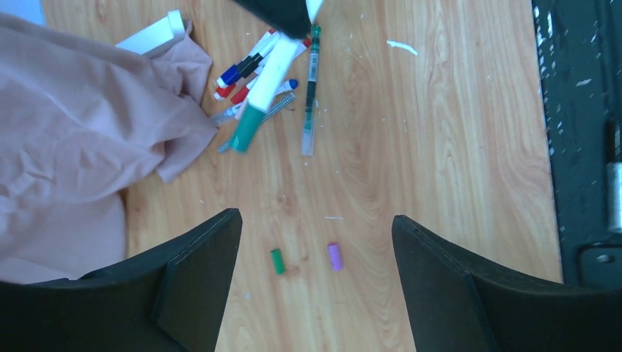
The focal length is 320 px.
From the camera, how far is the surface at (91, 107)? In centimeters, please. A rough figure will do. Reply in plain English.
Looking through the camera, the surface at (91, 107) is about 29 centimeters away.

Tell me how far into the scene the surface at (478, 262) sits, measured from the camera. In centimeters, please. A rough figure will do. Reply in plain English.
The surface at (478, 262) appears at a camera distance of 9 centimeters.

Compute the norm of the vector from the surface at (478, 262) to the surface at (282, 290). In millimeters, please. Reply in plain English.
The surface at (282, 290) lies at a distance from the surface at (478, 262) of about 353 millimeters.

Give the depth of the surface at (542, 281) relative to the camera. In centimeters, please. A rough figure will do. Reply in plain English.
The surface at (542, 281) has a depth from the camera of 8 centimeters.

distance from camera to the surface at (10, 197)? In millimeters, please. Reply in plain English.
The camera sees the surface at (10, 197) at a depth of 314 millimeters.

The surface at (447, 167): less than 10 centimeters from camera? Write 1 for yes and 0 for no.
0

